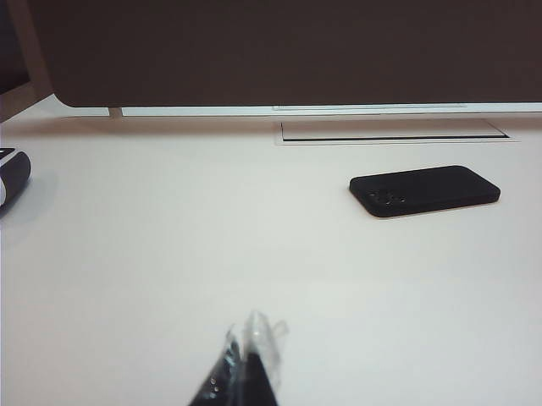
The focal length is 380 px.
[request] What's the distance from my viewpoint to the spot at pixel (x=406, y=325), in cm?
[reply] 29.4 centimetres
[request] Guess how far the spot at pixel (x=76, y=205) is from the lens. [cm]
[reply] 45.0 centimetres
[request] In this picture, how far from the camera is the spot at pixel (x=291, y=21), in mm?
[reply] 636 millimetres
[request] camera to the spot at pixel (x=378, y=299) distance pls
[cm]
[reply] 31.7 centimetres
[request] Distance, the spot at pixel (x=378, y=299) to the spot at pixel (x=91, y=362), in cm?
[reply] 21.9 centimetres
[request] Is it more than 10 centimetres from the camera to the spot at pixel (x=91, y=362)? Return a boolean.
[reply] true
